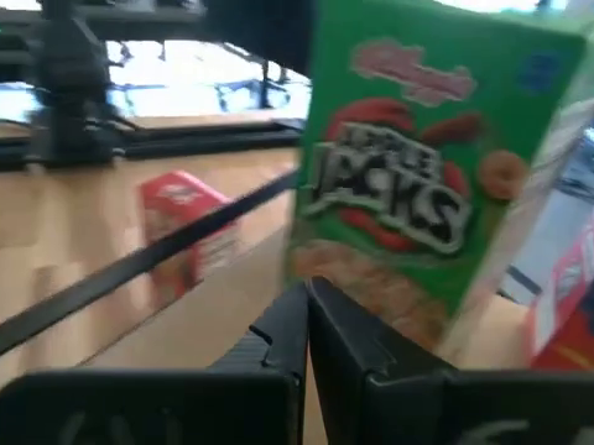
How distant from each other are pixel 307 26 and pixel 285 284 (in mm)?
109

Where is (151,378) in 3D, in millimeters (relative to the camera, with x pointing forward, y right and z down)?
(35, -13, 14)

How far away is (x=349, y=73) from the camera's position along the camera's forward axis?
126mm

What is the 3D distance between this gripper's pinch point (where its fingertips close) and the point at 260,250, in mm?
99

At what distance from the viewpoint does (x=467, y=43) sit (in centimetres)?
10.5

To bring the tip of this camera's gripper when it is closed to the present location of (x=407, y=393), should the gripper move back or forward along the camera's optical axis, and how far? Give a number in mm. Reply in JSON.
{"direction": "back", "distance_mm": 64}

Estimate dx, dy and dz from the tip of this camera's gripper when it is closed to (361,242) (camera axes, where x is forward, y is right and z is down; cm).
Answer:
(3.3, 1.9, -1.2)

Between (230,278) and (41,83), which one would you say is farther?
(41,83)

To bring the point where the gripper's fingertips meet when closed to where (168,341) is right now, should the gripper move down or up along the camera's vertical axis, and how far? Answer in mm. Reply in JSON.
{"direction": "down", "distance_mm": 27}

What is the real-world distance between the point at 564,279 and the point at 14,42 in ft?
3.32

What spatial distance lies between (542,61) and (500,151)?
25 millimetres

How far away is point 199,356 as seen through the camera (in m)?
0.15

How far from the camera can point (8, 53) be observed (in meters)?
0.76

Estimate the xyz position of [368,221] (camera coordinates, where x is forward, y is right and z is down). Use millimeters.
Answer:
(139, 24, 0)

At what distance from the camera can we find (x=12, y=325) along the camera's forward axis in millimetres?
108

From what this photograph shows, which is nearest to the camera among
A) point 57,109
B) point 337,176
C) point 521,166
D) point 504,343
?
point 521,166

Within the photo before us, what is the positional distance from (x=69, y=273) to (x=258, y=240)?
197 mm

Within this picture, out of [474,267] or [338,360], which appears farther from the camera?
[474,267]

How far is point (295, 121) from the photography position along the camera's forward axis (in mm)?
738

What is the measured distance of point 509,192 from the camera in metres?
0.12

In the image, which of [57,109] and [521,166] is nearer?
[521,166]

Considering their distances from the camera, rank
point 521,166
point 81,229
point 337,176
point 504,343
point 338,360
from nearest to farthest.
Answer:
1. point 338,360
2. point 521,166
3. point 337,176
4. point 504,343
5. point 81,229

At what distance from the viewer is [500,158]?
11.4cm

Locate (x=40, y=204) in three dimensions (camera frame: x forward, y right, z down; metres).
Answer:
(0.461, -0.310, -0.022)

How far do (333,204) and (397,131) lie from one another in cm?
3.4

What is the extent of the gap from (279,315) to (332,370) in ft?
0.05

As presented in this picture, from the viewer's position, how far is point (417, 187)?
0.420 ft
